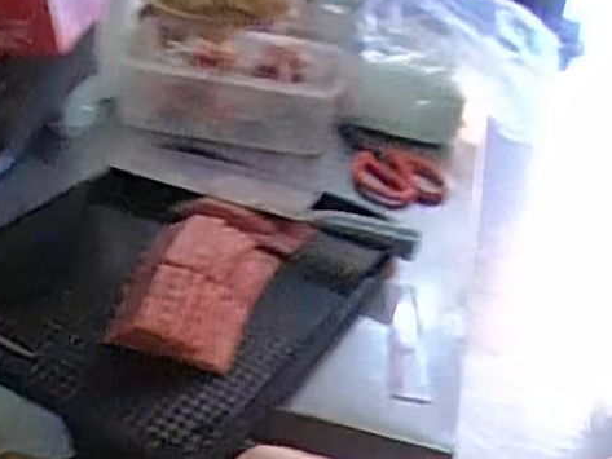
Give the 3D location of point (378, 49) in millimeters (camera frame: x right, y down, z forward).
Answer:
(80, -199, 975)

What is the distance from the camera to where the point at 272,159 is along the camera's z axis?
99.3cm

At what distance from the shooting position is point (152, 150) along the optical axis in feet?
2.942

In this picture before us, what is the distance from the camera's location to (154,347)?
2.130 feet

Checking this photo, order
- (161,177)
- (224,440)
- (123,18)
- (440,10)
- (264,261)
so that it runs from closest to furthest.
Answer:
(224,440) < (264,261) < (161,177) < (440,10) < (123,18)

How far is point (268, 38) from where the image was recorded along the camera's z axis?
1043mm

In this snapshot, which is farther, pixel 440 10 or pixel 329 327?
pixel 440 10

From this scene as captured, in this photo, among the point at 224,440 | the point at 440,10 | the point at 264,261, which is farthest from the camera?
the point at 440,10

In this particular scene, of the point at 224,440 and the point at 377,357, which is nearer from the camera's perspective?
the point at 224,440

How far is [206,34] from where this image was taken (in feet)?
3.453

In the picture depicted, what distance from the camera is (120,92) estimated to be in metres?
0.956

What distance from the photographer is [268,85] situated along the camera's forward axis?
986 millimetres

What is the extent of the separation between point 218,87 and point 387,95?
0.621 feet

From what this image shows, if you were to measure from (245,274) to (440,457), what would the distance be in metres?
0.223

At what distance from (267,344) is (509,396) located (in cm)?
140.0

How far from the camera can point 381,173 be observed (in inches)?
37.79

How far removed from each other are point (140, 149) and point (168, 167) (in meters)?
0.037

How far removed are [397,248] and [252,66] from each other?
0.326 m

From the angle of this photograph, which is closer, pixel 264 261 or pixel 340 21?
pixel 264 261

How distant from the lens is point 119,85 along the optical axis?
0.954m

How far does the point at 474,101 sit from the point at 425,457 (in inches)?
22.19

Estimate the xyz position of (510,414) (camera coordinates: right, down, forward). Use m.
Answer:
(0.473, 0.429, 2.049)

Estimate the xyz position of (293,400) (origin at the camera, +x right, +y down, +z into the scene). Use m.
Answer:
(-0.010, 0.128, 0.656)
